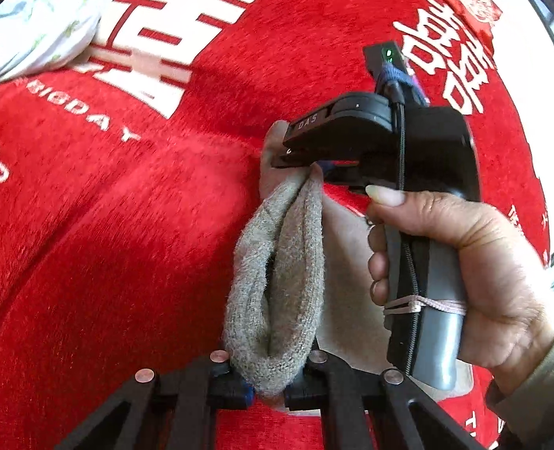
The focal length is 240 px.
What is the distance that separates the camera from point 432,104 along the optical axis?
33.0 centimetres

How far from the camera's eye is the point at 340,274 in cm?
20.9

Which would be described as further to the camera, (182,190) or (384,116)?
(182,190)

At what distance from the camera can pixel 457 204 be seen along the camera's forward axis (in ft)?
0.300

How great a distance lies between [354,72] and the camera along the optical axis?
0.309 meters

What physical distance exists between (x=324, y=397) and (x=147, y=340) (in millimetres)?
89

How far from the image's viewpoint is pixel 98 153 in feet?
0.585

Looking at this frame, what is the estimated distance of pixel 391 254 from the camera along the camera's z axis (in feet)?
0.393

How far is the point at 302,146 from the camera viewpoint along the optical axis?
15.6 cm

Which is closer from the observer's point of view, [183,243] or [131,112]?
[183,243]

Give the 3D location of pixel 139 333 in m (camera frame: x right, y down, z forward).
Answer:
(-0.070, 0.054, 0.100)

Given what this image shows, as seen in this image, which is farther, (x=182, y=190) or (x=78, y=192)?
(x=182, y=190)

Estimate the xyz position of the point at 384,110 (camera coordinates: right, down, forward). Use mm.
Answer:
(54, -59, 105)

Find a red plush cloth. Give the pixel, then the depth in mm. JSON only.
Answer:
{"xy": [110, 253], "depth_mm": 125}

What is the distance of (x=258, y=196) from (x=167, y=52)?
281mm

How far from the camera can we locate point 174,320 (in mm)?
115

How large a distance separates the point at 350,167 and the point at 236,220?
0.110 meters

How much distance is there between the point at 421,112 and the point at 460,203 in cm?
4.7
